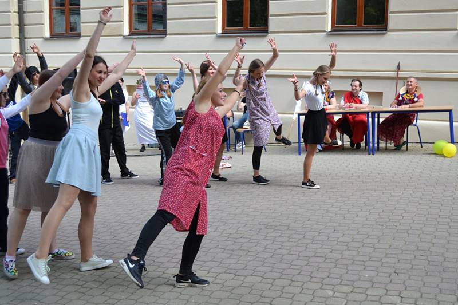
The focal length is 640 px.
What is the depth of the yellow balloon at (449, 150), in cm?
1128.1
